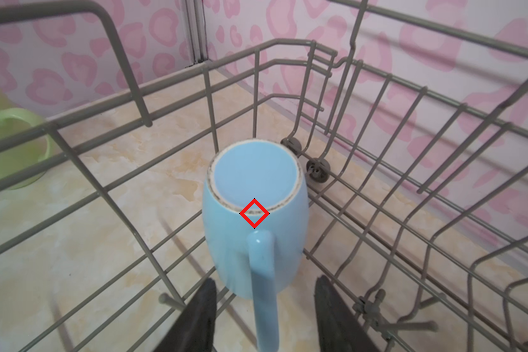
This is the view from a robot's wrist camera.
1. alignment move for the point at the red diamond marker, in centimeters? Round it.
0 centimeters to the left; 2 centimeters up
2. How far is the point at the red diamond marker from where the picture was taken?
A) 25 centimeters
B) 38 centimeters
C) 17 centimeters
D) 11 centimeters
D
